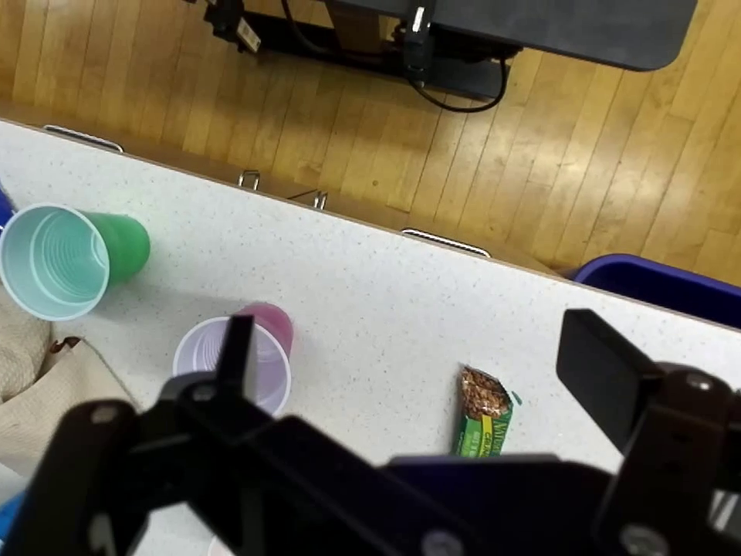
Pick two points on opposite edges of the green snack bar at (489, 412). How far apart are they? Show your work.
True span ≈ 4.4 cm
Opposite edges: (460, 411), (511, 413)
Span in pixels = √((511 − 460)² + (413 − 411)²) = 51 px
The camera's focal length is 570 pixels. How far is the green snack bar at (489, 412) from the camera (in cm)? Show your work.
Distance from the camera = focal length × true span ÷ span in pixels = 570 × 4.4 ÷ 51 = 49.2 cm
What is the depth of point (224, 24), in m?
1.054
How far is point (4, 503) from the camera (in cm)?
60.6
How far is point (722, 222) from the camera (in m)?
1.271
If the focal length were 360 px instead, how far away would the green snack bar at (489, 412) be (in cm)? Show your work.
Distance from the camera = focal length × true span ÷ span in pixels = 360 × 4.4 ÷ 51 = 31.1 cm
